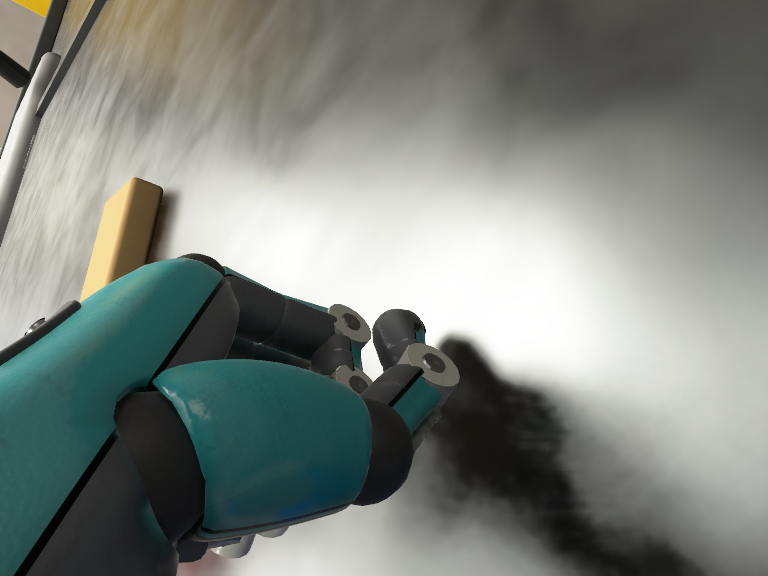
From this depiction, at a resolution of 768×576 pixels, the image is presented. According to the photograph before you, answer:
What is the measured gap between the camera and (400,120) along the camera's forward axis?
14.5cm

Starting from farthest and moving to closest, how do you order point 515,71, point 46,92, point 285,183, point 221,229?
point 46,92, point 221,229, point 285,183, point 515,71

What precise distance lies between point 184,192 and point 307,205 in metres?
0.125

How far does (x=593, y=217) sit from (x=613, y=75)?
0.028m

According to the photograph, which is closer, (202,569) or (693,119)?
(693,119)

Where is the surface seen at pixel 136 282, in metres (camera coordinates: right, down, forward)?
(-0.035, -0.001, 0.073)

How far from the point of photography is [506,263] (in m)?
0.105

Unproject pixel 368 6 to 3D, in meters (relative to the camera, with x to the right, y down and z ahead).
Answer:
(-0.005, -0.094, 0.176)

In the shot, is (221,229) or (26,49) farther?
(26,49)

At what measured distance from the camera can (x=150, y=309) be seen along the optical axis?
0.222 feet

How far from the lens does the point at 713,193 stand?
8.0 cm

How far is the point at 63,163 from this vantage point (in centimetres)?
63.9

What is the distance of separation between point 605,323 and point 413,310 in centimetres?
4.6

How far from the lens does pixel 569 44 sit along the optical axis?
10.8 centimetres

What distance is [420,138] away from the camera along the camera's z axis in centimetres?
13.7

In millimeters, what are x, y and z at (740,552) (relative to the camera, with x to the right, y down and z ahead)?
(45, 33, 66)

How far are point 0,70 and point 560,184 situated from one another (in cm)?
125.4

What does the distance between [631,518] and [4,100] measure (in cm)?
625.1

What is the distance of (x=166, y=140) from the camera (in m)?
0.319

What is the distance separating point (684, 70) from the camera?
8.9 cm

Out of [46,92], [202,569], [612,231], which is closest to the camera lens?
[612,231]

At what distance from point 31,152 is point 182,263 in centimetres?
118.8

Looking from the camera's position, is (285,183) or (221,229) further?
(221,229)
